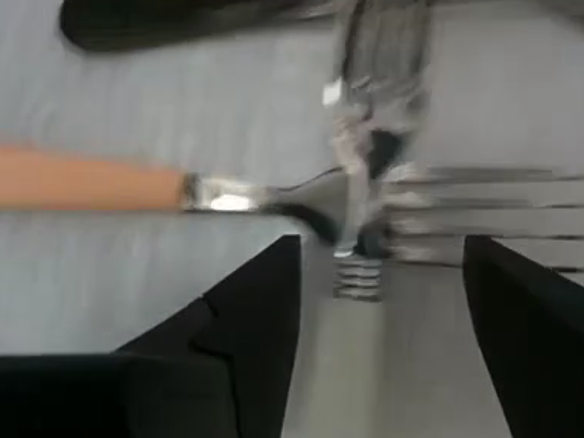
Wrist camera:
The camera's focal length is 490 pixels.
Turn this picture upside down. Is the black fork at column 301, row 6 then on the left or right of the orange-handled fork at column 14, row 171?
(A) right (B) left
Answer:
B
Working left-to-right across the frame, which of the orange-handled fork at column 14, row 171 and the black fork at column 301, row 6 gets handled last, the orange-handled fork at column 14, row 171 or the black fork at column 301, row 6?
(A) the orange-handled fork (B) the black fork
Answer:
B
